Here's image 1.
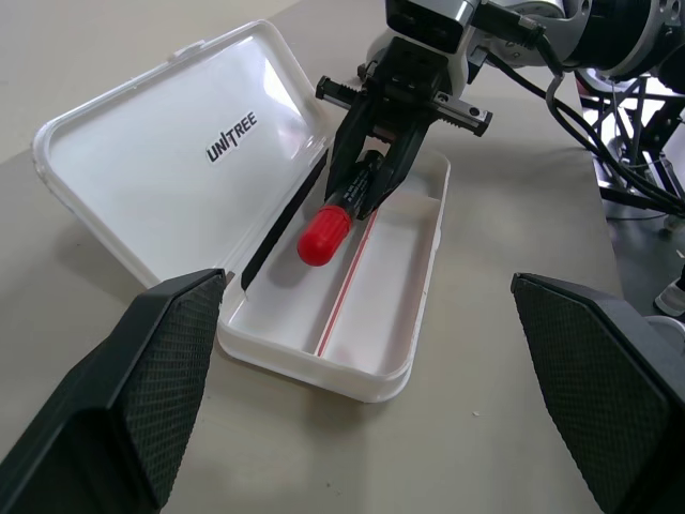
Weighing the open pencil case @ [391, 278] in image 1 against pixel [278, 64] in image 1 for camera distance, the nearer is the open pencil case @ [391, 278] in image 1.
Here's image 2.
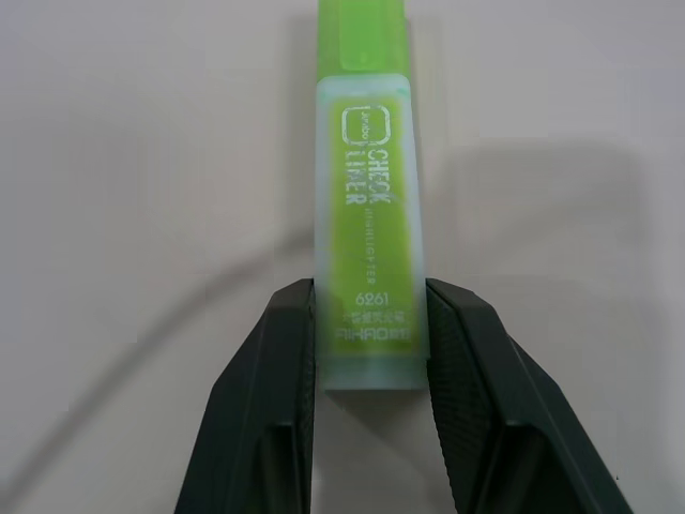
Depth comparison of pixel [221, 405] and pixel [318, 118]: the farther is pixel [318, 118].
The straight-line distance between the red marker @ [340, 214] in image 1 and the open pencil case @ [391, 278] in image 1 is 4 cm.
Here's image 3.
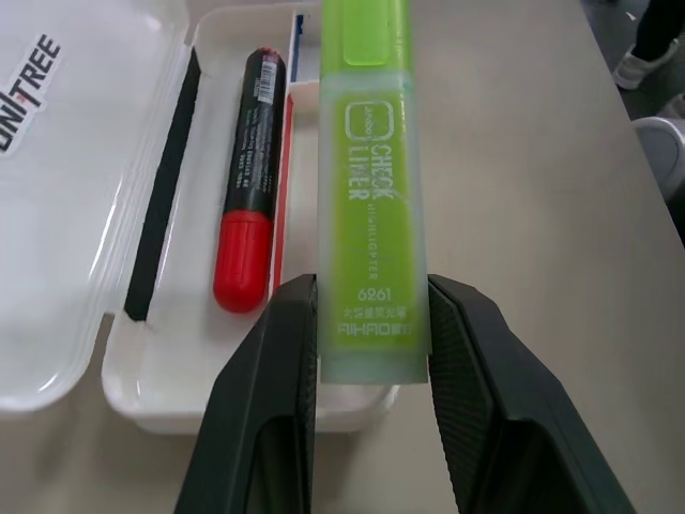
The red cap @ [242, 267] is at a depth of 13 cm.
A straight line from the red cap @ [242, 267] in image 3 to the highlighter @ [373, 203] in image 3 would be 6 cm long.
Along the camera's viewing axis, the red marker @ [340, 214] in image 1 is 21 cm out.
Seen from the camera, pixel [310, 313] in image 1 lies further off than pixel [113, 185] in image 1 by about 4 cm.
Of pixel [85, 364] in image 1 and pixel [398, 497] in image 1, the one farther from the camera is pixel [398, 497] in image 1.
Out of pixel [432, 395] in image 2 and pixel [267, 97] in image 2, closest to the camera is pixel [432, 395] in image 2.
